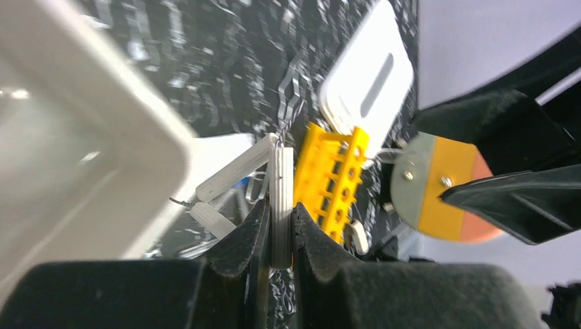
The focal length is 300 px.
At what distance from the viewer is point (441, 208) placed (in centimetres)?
59.1

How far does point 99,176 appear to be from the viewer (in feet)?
0.869

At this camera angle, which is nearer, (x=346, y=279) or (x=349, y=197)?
(x=346, y=279)

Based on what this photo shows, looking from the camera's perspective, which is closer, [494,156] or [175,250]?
[494,156]

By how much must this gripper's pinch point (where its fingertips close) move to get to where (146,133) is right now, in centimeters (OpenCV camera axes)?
(-9.4, -4.1, 5.5)

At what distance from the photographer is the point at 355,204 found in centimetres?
61.8

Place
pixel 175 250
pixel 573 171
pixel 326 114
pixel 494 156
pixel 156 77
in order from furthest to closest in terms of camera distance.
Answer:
1. pixel 326 114
2. pixel 175 250
3. pixel 156 77
4. pixel 494 156
5. pixel 573 171

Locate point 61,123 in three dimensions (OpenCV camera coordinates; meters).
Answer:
(-0.195, -0.039, 0.255)

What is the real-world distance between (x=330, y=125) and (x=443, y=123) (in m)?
0.312

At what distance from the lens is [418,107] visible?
0.781 metres

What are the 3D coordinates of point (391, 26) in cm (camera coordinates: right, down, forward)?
(21.8, -28.8, 60.1)

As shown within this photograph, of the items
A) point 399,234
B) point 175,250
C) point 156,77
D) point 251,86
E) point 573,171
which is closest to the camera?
point 573,171

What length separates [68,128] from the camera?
0.851ft

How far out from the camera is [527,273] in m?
0.747

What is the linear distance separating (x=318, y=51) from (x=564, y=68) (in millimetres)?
344

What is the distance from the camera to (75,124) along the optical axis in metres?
0.261

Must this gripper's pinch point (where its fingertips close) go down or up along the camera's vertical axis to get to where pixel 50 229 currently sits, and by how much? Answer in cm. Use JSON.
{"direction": "down", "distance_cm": 3.3}

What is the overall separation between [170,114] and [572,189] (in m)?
0.229

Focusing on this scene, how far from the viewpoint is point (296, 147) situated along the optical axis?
47.3cm

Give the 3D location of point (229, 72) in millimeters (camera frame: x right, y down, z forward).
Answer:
(-69, -119, 371)

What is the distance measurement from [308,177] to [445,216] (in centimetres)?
31.0

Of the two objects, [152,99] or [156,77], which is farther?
[156,77]

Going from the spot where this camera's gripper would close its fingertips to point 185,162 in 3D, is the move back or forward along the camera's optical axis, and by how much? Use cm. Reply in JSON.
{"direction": "forward", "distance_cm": 4.4}

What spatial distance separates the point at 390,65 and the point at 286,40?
0.938 feet

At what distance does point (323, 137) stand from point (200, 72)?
22.1 centimetres

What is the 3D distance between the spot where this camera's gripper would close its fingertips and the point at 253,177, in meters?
0.272

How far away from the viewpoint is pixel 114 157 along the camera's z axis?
268 mm
